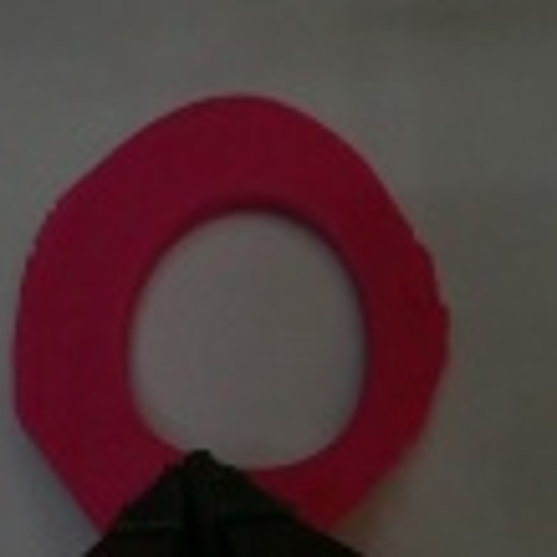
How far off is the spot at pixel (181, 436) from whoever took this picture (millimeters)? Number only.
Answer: 169
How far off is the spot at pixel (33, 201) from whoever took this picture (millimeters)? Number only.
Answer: 190
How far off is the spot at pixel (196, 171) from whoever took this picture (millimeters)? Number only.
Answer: 190
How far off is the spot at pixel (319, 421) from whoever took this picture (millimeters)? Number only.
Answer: 172
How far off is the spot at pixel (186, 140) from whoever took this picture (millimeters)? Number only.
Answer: 193
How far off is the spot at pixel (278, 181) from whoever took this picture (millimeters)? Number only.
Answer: 190
